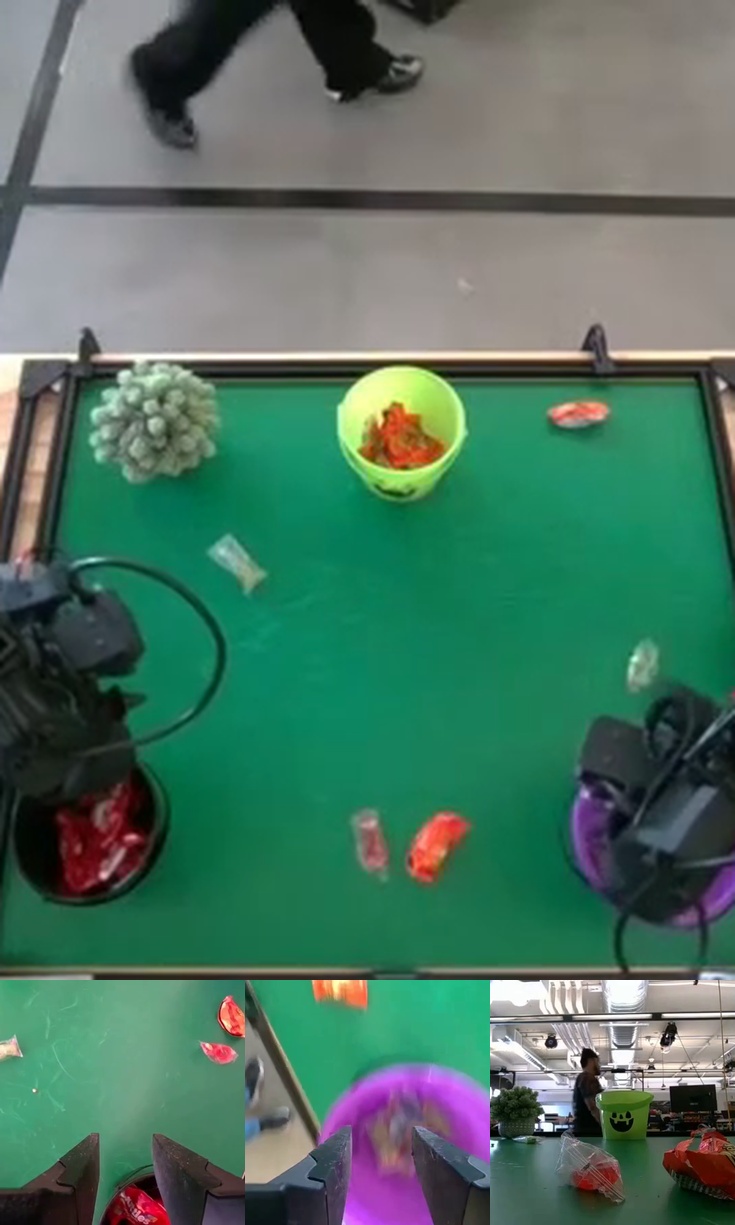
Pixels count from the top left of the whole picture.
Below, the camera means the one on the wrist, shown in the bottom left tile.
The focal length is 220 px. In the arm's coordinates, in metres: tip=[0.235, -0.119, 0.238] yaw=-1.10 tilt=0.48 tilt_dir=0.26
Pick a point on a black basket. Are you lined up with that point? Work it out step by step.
Black basket: at (135, 1208)
Where the gripper would land: (97, 1135)
Gap right in the image ≈ 0.046 m
Gap up in the image ≈ -0.094 m
Image right, in the arm's axes = (cos(yaw), sin(yaw)) = (cos(-1.10), sin(-1.10)) = (0.454, -0.891)
Image up, in the arm's axes = (-sin(yaw), cos(yaw)) = (0.891, 0.454)
Move = gap right × image right + gap up × image up = 0.046 × (0.454, -0.891) + (-0.094) × (0.891, 0.454) = (-0.063, -0.084) m
Target = tip + move = (0.235, -0.119) + (-0.063, -0.084) = (0.172, -0.203) m
Length of the move = √((-0.063)² + (-0.084)²) = 0.105 m
Lined up (within 0.02 m)? 0.105 ≥ 0.02, so no
